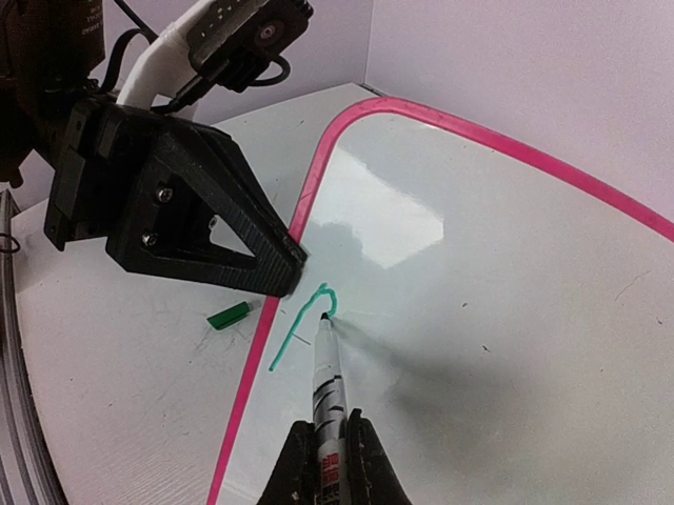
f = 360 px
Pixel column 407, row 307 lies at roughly 0.126 m from the camera.
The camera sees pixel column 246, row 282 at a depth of 0.141 m.
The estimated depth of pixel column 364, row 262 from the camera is 0.130 m.
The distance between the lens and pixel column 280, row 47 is 0.145 m.
